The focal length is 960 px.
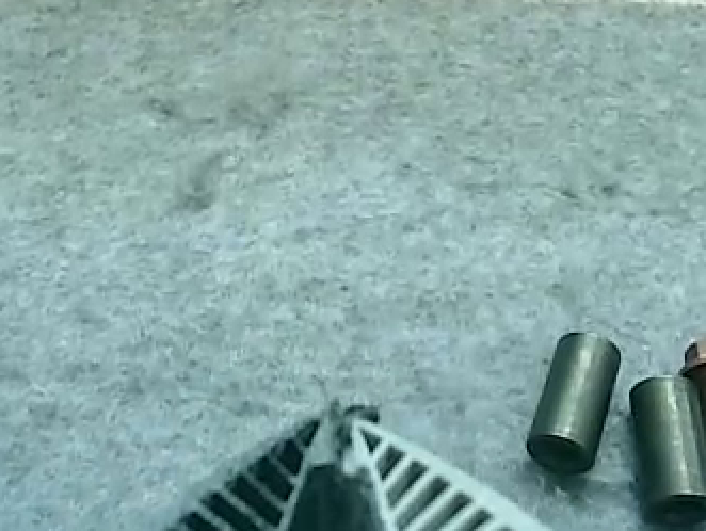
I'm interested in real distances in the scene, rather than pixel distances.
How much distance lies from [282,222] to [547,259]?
83mm

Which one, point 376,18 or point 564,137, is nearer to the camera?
point 564,137

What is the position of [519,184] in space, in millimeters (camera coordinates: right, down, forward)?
(55, -27, 313)

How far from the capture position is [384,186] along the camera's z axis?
313 mm

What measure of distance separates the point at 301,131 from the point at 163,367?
10.2cm

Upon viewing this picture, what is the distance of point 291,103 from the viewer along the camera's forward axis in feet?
1.115

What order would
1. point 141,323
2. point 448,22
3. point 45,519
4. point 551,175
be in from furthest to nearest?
point 448,22
point 551,175
point 141,323
point 45,519

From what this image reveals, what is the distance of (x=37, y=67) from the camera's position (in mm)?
355

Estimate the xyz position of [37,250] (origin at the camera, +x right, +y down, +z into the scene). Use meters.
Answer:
(-0.096, -0.004, 0.299)

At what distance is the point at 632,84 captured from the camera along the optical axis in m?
0.345

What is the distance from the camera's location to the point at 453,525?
10.6cm

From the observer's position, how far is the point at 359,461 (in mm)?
124

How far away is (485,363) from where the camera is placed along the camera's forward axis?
270 mm

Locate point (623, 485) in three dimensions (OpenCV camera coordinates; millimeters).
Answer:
(70, 57, 245)

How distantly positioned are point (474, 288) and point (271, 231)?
0.216 feet

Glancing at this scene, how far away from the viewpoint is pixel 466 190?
311mm

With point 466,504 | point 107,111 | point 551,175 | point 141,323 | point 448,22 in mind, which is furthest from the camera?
point 448,22

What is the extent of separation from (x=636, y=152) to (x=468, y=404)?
0.387 feet

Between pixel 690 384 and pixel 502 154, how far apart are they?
109mm

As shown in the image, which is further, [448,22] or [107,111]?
[448,22]

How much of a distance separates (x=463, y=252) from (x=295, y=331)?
58 millimetres

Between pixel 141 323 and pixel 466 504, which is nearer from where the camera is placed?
pixel 466 504

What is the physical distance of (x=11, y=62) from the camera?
0.356m
